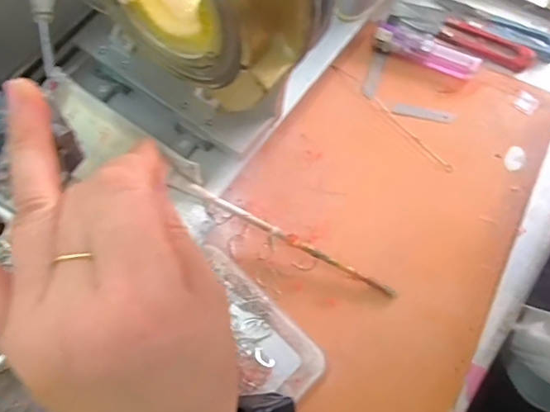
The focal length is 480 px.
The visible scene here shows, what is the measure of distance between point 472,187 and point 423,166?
0.03m

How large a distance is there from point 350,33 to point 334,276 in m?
0.18

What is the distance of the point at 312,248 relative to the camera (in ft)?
0.99

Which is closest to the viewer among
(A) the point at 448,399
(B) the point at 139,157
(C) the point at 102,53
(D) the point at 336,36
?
(B) the point at 139,157

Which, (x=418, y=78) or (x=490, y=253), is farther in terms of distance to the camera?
(x=418, y=78)

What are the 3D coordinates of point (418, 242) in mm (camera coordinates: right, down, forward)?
(90, 24, 323)

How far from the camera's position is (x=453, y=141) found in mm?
355

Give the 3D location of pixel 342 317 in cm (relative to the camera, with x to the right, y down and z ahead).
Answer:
(4.0, 6.8, 29.8)

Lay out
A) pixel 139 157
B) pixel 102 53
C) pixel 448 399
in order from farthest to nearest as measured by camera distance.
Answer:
pixel 102 53, pixel 448 399, pixel 139 157

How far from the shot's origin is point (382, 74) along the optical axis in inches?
14.66

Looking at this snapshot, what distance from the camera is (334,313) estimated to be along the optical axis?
299mm

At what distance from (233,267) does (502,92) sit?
9.24 inches

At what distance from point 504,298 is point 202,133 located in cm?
21.3

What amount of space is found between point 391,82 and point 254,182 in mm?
130

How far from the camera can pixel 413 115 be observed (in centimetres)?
36.1

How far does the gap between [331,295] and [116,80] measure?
0.654ft

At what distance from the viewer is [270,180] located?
33.1 centimetres

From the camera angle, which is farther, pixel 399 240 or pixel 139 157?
pixel 399 240

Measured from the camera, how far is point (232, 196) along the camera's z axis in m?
0.32

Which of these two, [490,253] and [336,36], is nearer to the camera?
[490,253]

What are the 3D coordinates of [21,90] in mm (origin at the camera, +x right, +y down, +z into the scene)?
(-88, -41, 162)

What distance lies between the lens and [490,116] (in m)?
0.36

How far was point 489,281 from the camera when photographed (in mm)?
315
